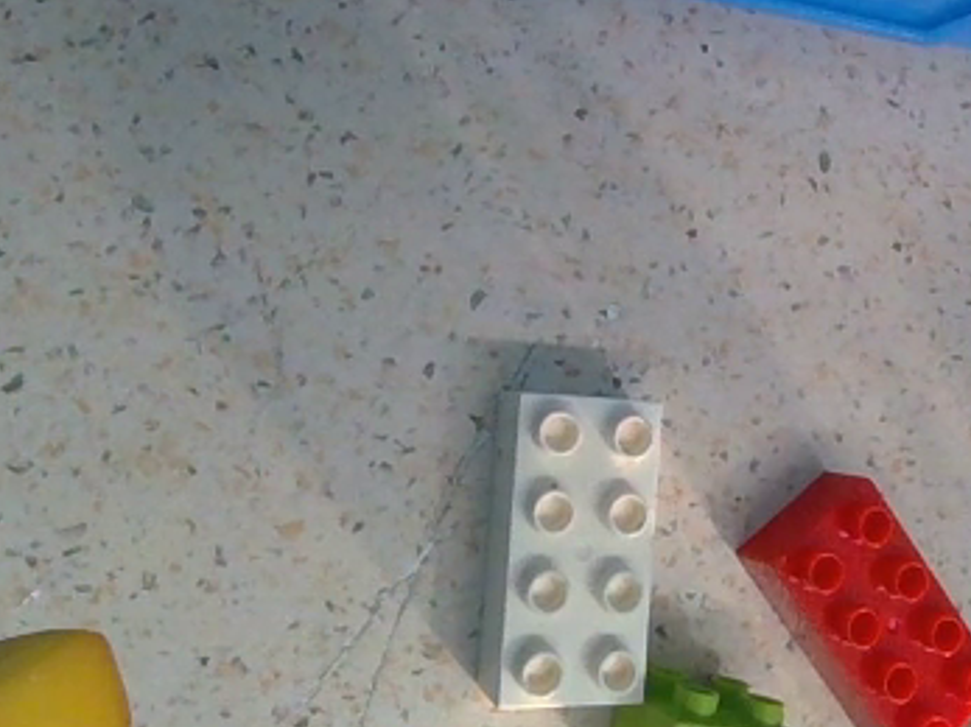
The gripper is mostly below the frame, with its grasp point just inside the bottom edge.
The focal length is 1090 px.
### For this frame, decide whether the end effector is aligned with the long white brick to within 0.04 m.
No

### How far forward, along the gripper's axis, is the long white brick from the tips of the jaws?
I'd say 0.11 m.

